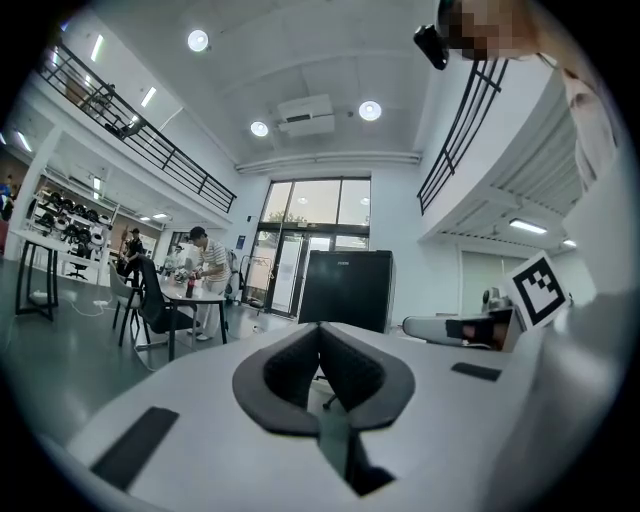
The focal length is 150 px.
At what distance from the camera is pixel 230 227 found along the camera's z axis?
16.141ft

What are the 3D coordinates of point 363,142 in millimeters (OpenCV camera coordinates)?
(1507, -3600, 4312)

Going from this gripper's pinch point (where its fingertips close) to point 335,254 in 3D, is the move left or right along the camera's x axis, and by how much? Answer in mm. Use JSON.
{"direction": "right", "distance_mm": 76}

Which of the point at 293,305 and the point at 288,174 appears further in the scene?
the point at 288,174

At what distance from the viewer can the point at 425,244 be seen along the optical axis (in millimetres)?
3377

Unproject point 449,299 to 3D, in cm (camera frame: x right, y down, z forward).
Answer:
(322.1, 122.1, 292.4)

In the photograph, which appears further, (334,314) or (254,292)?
(254,292)

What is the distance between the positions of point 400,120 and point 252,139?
521.0 cm

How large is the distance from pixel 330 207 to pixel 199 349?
454.5cm

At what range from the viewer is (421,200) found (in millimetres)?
3502

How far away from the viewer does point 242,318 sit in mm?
3192

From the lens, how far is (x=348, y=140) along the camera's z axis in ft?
14.415

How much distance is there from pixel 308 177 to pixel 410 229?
148.88 inches

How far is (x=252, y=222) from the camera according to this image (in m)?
4.810

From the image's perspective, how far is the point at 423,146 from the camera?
329.4cm

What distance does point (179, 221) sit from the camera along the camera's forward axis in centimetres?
436.0

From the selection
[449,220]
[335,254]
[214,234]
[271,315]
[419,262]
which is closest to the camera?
[335,254]

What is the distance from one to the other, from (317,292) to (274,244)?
425.5 cm

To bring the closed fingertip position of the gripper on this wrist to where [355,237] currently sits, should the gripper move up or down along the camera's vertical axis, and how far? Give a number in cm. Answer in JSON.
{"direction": "up", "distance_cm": 40.9}

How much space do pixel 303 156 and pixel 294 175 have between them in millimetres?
816

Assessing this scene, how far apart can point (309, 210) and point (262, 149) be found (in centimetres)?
349.8

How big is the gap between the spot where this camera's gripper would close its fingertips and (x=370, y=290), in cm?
55.8

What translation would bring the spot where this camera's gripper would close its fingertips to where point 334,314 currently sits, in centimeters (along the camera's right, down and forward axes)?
(6.6, 24.5, 55.2)

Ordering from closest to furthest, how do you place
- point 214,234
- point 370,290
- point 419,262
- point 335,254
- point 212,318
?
point 370,290 < point 335,254 < point 212,318 < point 419,262 < point 214,234

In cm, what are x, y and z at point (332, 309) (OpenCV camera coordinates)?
(6.6, 27.8, 67.4)

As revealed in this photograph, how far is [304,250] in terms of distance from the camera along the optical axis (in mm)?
4466

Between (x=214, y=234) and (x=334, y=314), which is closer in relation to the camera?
(x=334, y=314)
